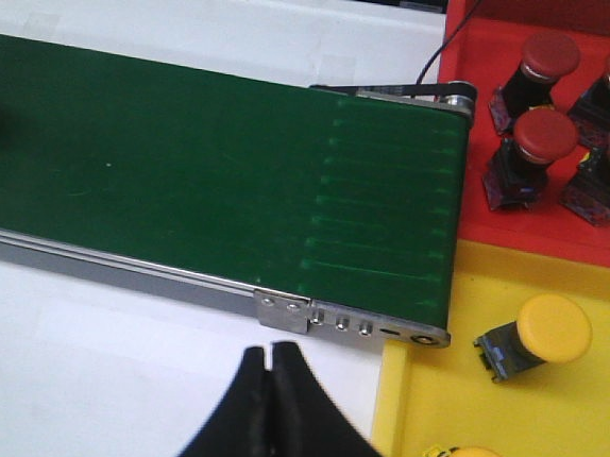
Moving straight along its axis, the tool tip reaches the level of the yellow tray at <544, 419> after 17.7 centimeters.
To line the gripper up with the red tray at <484, 57>, it should move 18.2 centimeters to the right and 6.0 centimeters up.
My fingers reach the red button at <547, 135> once I move 17.0 centimeters to the right, 1.8 centimeters up and 23.5 centimeters forward.
To face the yellow tray at <544, 419> head-on, the hand should translate 17.2 centimeters to the right and 15.1 centimeters down.
The forward offset of the red tray at <484, 57> from the gripper's fingertips along the gripper's pointing direction is 38.6 centimeters.
The left/right gap between the gripper fingers and the yellow button at <554, 328> measures 14.9 centimeters to the right.
The fingertips would draw level with the yellow button at <554, 328> after a forward move of 15.0 centimeters.
